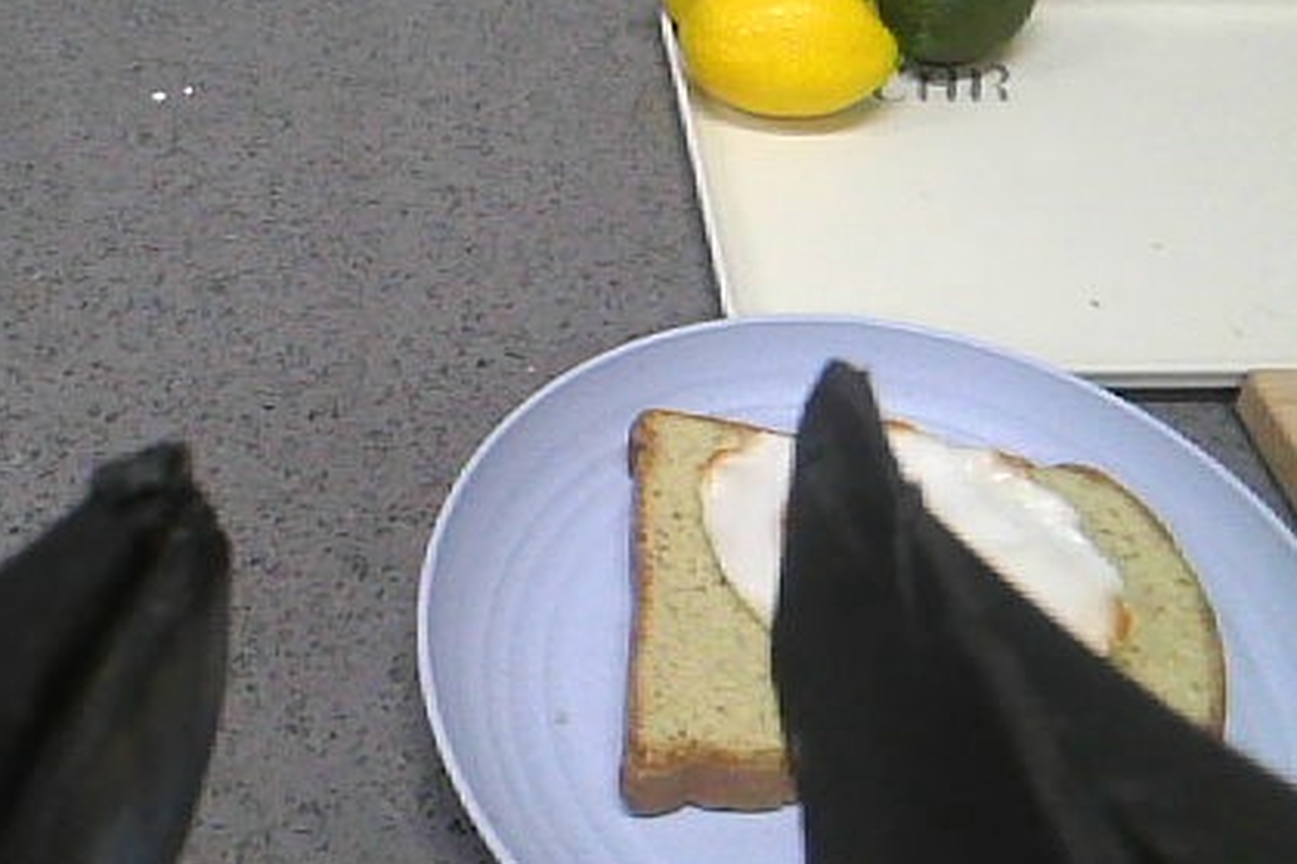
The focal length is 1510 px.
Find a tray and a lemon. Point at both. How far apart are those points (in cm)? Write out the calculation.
Tray: at (1199, 184), depth ~ 57.4 cm
Lemon: at (787, 44), depth ~ 57.2 cm
Offset in the image plane ~ 16.3 cm
Depth offset = 57.4 - 57.2 = 0.2 cm
Total distance = sqrt(offset in the image plane**2 + depth offset**2) = sqrt(16.3**2 + 0.2**2) = 16.3 cm
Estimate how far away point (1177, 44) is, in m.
0.662
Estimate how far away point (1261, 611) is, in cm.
38.2
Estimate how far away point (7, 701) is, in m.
0.076
